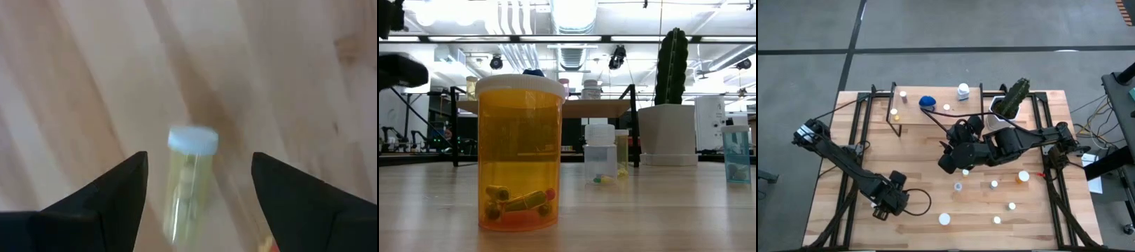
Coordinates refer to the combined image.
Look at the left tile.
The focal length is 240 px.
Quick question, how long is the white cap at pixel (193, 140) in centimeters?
2.8
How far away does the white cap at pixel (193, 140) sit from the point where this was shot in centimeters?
13.3
